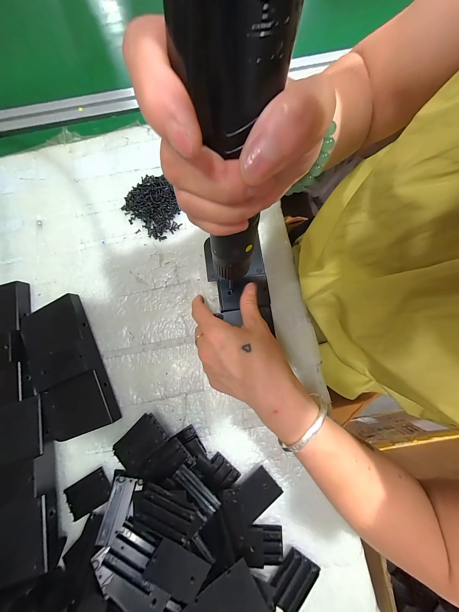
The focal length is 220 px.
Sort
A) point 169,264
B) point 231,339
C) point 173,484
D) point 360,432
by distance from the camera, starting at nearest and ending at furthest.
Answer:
point 231,339
point 173,484
point 169,264
point 360,432

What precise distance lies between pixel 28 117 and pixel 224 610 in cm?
68.7

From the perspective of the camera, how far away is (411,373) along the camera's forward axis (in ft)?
0.555

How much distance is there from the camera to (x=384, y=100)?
217 mm

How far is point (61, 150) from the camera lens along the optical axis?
338 millimetres

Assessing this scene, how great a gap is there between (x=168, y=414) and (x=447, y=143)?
336 millimetres

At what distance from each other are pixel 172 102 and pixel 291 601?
41.4 cm

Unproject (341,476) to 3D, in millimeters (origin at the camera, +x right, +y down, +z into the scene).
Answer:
(88, 135, 176)

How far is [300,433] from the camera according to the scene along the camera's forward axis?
0.573 ft

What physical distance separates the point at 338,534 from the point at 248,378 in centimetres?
22.4

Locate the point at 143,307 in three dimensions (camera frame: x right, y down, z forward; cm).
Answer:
(-11.2, 0.2, 29.2)

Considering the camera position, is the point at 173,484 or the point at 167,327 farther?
the point at 167,327

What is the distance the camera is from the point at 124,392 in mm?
277

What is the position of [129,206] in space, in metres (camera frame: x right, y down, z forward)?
(-0.141, -0.141, 0.314)

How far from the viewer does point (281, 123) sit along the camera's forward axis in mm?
81

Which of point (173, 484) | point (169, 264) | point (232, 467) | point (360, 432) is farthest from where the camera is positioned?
point (360, 432)

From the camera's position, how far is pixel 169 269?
30.1 cm

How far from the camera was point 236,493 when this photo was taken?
244mm

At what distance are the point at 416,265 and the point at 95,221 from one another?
0.372 m

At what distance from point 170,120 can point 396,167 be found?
173 millimetres

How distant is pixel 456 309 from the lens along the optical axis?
13.8 cm

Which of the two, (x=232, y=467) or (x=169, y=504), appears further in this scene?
(x=232, y=467)

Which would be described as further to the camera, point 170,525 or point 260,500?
point 260,500
